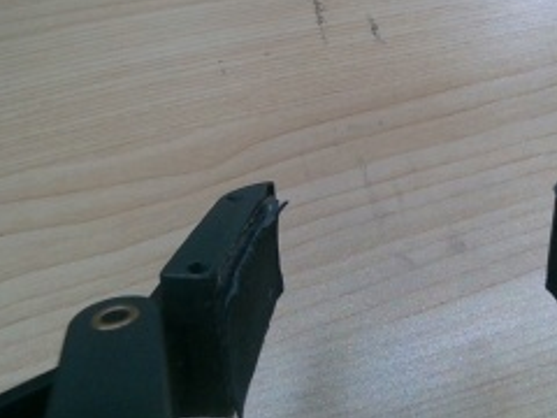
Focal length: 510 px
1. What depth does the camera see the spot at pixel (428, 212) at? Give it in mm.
Roughly 156 mm
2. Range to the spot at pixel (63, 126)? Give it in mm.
Roughly 205 mm
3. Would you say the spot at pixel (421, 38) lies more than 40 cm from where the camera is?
No
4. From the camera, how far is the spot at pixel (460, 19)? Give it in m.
Roughly 0.196 m
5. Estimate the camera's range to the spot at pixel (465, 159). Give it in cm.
Roughly 16.3 cm
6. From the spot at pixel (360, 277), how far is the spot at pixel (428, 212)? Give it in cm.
Roughly 3.1 cm
